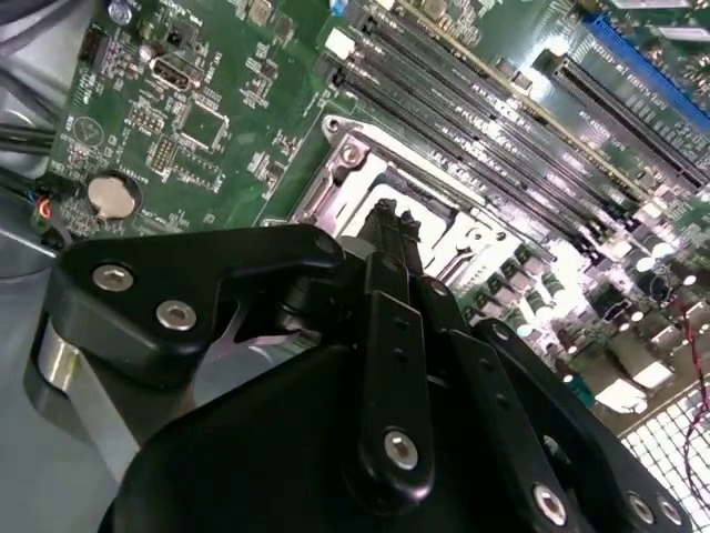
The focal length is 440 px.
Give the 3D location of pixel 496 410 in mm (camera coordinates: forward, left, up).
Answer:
(79, -26, -26)

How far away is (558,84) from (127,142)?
0.179m

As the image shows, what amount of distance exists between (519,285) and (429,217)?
6.2 centimetres

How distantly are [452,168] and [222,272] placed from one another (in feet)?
0.431

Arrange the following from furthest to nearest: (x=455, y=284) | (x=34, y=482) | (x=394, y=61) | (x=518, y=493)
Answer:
(x=34, y=482) > (x=455, y=284) > (x=394, y=61) > (x=518, y=493)

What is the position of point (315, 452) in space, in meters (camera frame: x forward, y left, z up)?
(0.065, 0.006, -0.028)

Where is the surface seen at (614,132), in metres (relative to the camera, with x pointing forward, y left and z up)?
(0.181, -0.108, 0.055)

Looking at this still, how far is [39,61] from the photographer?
0.182 metres

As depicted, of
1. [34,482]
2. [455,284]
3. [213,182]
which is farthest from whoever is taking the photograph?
[34,482]

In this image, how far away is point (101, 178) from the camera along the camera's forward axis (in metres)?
0.188

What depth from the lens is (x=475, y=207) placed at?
7.87 inches

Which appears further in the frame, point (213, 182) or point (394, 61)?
point (213, 182)

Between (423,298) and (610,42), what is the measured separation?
0.128 metres

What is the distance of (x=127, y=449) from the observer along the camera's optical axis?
64mm

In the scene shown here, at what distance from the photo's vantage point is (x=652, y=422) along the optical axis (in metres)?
0.223

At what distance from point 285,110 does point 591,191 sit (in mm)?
138

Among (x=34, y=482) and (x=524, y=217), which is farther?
(x=34, y=482)

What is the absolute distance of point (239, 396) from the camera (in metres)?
0.068

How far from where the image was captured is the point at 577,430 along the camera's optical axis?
0.090 metres

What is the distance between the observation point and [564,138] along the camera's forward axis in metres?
0.183

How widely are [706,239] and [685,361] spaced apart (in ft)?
0.204

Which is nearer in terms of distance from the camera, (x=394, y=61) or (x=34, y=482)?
(x=394, y=61)

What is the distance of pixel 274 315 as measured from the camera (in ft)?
0.350
